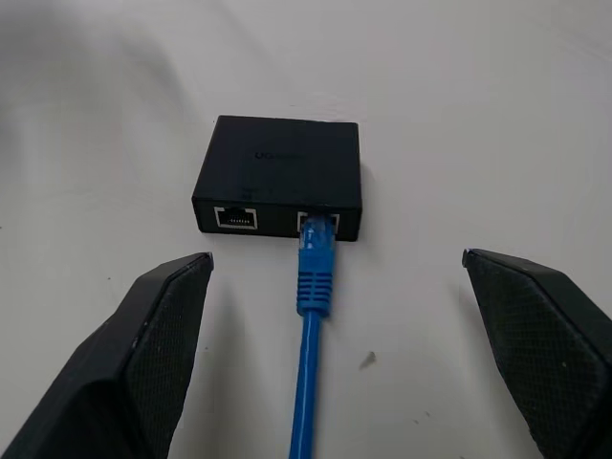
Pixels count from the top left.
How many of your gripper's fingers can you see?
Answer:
I can see two gripper fingers.
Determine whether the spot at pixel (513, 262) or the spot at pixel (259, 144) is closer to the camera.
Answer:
the spot at pixel (513, 262)
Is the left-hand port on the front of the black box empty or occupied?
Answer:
Empty
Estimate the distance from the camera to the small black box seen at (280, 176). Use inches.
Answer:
5.1 inches
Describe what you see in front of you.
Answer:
A small black network box sits on a pale surface with a blue cable running from its front, framed by dark gripper fingers at the edges of the view.
